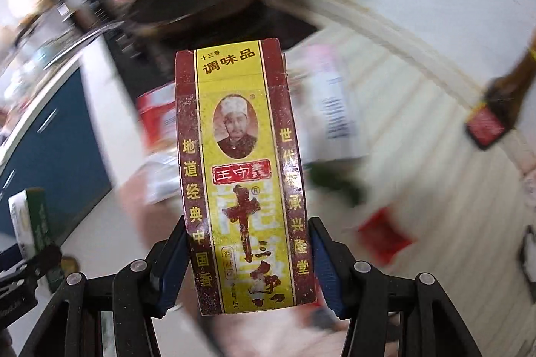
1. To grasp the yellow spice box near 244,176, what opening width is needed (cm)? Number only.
5.3
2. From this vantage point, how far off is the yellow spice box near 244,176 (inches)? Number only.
3.9
